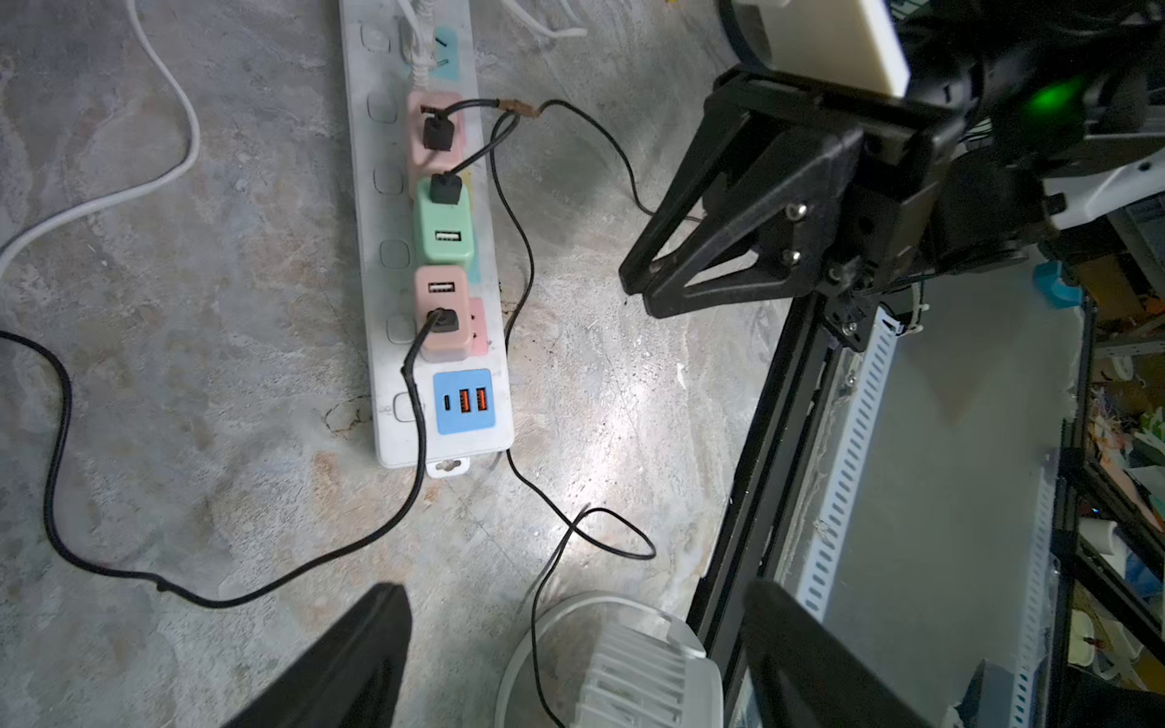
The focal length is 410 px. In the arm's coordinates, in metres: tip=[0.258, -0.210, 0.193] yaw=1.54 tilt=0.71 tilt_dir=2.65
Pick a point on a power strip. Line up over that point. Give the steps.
Power strip: pixel (378, 252)
Spot straight below the gripper: (475, 494)
Error right in the image ≈ -0.063 m
Error up in the image ≈ 0.132 m
Image right, in the arm's axes = (cos(yaw), sin(yaw)) = (cos(1.54), sin(1.54)) = (0.031, 1.000)
Image up, in the arm's axes = (-sin(yaw), cos(yaw)) = (-1.000, 0.031)
Move = error right × image right + error up × image up = -0.063 × (0.031, 1.000) + 0.132 × (-1.000, 0.031) = (-0.134, -0.059) m
New position = tip + move = (0.258, -0.210) + (-0.134, -0.059) = (0.124, -0.269) m
Length of the move = √((-0.134)² + (-0.059)²) = 0.146 m
Lined up to begin with (within 0.02 m)? 0.146 ≥ 0.02, so no
